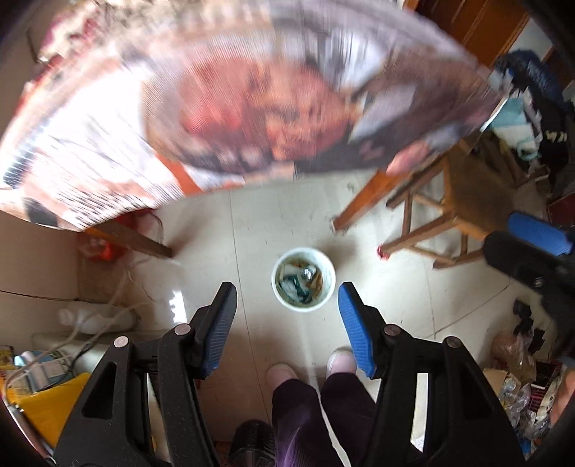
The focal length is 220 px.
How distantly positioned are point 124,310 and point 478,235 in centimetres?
118.7

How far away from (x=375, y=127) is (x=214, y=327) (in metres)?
0.235

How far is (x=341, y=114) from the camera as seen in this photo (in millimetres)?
186

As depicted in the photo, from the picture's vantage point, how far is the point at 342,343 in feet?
2.428

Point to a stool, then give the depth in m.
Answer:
(463,200), 0.422 m

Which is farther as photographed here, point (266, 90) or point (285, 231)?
point (285, 231)

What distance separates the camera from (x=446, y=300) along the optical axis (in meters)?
0.815

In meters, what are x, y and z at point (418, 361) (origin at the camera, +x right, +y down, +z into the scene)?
(0.049, 0.049, 0.062)

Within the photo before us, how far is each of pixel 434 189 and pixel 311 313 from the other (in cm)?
87.2

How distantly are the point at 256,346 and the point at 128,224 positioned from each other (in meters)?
0.698

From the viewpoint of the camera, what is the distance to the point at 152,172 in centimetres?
21.1

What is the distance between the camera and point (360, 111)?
184mm

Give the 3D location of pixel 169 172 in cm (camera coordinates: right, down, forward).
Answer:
(-13.5, -6.7, 21.9)

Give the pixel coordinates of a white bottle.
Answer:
[93, 319]

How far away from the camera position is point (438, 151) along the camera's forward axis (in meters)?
0.267

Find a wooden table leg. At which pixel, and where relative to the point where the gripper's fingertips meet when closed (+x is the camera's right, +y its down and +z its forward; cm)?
(363, 200), offset (20.4, -11.7, 44.1)

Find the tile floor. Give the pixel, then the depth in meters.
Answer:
[230, 230], 0.821 meters

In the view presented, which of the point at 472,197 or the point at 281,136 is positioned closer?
the point at 281,136

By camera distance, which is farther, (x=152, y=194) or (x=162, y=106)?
(x=152, y=194)

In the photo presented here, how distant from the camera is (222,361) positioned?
27.05 inches

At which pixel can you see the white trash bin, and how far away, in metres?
[304, 279], 0.687 metres

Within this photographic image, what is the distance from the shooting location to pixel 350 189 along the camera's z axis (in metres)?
0.910

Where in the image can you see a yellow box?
(47, 410)
